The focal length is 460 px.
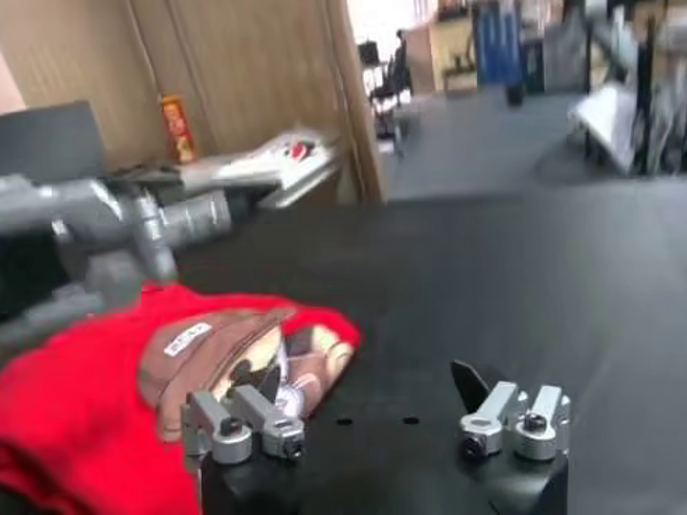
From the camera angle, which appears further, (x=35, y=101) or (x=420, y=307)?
(x=35, y=101)

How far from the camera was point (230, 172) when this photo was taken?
1.146 metres

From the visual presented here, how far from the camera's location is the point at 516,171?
11.026ft

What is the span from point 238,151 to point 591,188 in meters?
1.316

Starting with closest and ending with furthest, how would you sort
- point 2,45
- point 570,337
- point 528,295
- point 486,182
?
point 570,337, point 528,295, point 2,45, point 486,182

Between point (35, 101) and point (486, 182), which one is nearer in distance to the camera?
point (35, 101)

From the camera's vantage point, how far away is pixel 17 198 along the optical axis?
0.460 feet

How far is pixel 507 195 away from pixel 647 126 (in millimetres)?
1786

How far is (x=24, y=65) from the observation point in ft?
5.622

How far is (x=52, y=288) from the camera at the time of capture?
145mm

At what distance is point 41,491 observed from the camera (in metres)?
0.281

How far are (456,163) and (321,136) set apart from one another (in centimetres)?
291.2

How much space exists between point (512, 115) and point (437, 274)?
16.982 feet

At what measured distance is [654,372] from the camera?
283mm

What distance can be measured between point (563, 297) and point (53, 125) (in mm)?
1565

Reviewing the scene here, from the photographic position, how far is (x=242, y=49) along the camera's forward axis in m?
1.496

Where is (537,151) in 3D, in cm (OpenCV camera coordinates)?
(155.4, -84.3, 367.3)

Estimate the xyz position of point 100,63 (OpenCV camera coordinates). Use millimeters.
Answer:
(-970, -772, 1837)

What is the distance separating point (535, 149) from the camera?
12.248 ft

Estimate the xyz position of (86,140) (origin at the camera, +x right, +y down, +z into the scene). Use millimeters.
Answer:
(-829, -376, 1482)

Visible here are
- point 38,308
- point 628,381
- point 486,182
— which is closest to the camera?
point 38,308

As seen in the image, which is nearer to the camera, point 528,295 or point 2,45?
point 528,295

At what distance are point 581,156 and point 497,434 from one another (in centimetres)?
366.5
